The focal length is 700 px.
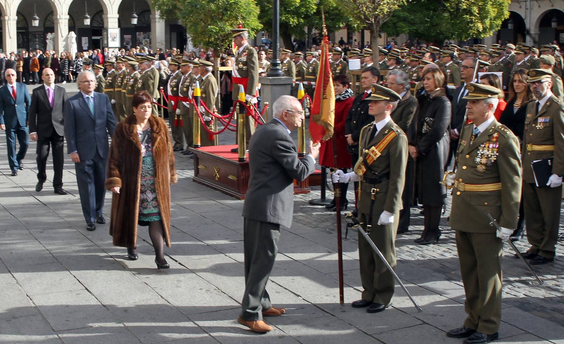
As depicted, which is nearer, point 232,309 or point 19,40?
point 232,309

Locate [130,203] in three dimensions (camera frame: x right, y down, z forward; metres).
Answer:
(-1.46, 0.30, 6.74)

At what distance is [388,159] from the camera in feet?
18.4

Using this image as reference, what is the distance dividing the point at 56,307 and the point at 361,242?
2.59 meters

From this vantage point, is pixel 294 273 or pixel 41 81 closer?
pixel 294 273

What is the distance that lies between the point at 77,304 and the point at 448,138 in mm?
4494

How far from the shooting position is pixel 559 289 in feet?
20.4

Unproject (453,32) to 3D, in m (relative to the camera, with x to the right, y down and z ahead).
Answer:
(6.33, -5.16, 25.75)

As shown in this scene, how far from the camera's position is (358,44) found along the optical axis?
3662 centimetres

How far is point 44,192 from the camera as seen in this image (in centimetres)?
1063

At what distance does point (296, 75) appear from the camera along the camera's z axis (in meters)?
21.7

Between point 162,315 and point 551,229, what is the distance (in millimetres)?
3889

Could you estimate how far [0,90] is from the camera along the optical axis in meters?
12.0

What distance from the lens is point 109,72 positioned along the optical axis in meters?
18.3

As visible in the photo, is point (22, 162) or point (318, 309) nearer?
point (318, 309)

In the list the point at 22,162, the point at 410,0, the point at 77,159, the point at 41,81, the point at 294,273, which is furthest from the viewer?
the point at 41,81

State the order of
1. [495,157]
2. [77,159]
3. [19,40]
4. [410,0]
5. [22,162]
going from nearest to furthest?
[495,157] < [77,159] < [22,162] < [410,0] < [19,40]

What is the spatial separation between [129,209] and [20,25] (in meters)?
39.9

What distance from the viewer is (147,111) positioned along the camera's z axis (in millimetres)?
6762

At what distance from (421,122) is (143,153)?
10.1 ft

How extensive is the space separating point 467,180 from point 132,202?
3229 mm

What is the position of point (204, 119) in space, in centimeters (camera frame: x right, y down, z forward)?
(-148, -101, 1326)

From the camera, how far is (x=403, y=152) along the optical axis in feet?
18.2
